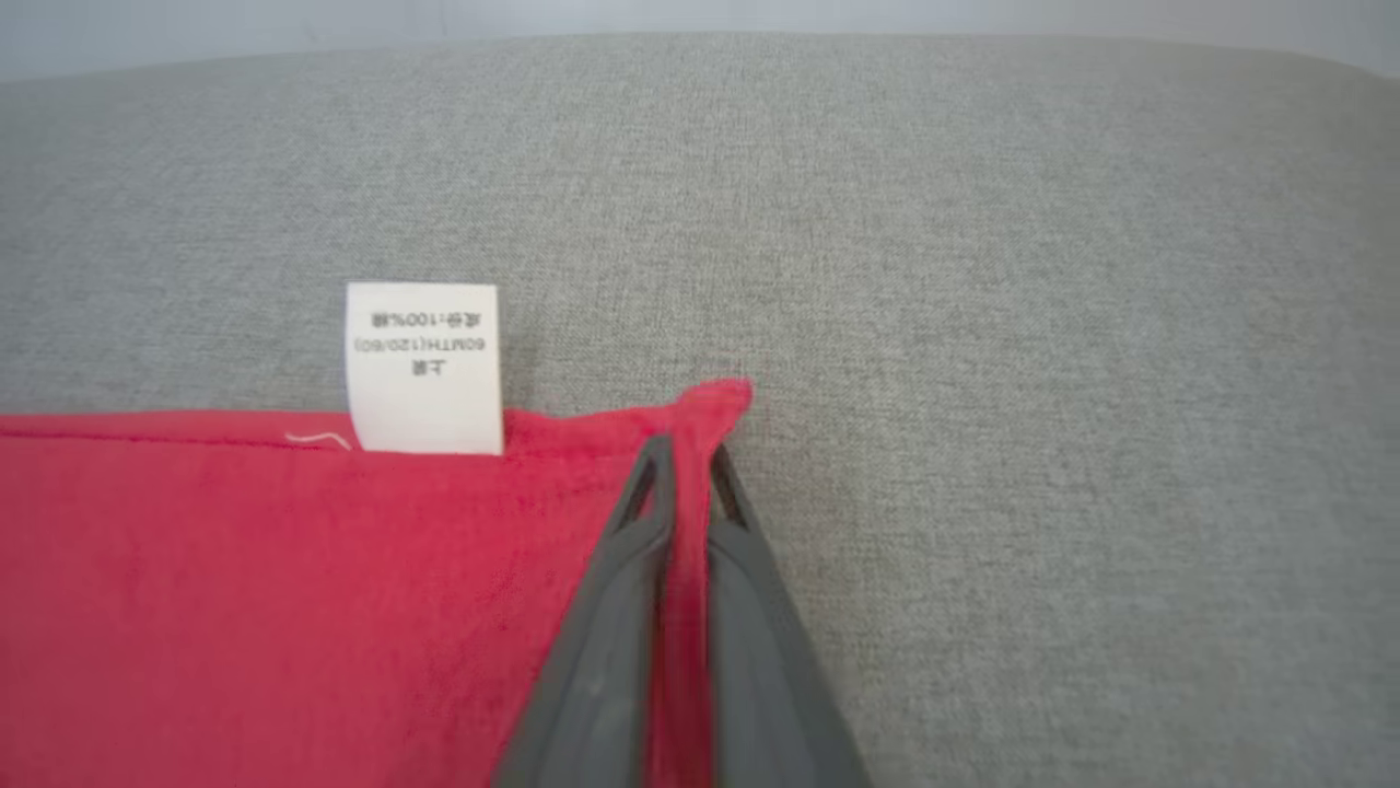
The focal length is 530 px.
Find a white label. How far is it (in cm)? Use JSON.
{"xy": [420, 326], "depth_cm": 9.3}
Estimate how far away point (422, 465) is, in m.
0.11
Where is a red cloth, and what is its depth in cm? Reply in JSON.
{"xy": [284, 603], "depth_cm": 9.5}
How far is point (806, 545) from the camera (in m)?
0.10
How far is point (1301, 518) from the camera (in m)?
0.10
